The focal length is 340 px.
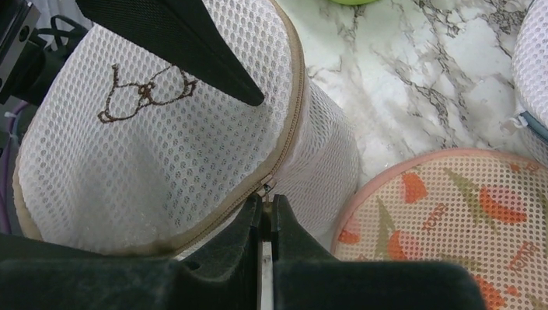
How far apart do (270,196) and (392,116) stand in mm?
189

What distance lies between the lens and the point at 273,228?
0.10m

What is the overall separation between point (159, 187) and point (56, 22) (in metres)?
0.47

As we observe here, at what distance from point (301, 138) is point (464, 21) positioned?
0.792 feet

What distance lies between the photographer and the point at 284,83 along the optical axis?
141 mm

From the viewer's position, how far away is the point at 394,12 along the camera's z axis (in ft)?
1.05

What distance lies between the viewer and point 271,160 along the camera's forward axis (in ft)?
0.44

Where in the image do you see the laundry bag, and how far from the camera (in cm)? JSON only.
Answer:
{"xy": [162, 148], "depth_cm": 15.0}

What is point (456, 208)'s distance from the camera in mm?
220

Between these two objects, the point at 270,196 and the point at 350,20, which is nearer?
the point at 270,196

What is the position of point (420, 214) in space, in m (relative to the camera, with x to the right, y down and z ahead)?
(0.101, 0.041, 0.228)

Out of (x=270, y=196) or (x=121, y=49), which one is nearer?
(x=270, y=196)

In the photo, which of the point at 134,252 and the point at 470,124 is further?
the point at 470,124

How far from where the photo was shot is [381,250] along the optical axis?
0.760 ft

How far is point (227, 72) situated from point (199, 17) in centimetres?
2.1

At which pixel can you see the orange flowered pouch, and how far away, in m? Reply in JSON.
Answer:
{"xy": [488, 226], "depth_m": 0.207}

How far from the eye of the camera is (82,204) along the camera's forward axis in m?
0.15

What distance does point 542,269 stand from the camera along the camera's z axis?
0.615 ft

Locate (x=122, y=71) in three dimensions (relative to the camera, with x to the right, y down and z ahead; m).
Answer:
(-0.075, -0.041, 0.168)
